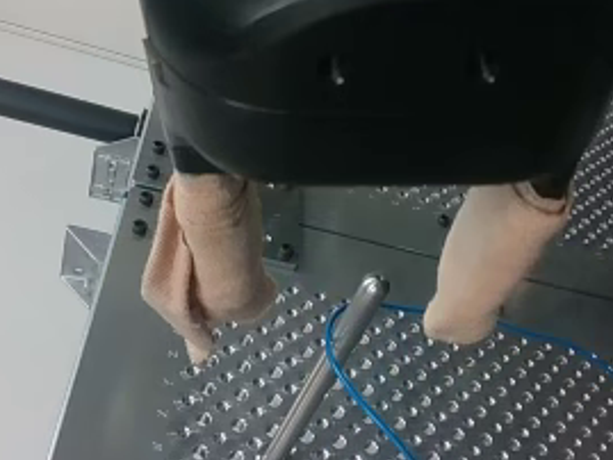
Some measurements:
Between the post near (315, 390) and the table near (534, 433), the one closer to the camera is the post.
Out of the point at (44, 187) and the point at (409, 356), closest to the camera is the point at (409, 356).
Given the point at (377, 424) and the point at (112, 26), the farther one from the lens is the point at (112, 26).
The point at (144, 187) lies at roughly 501 millimeters from the camera.
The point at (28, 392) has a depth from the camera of 1082 millimeters.
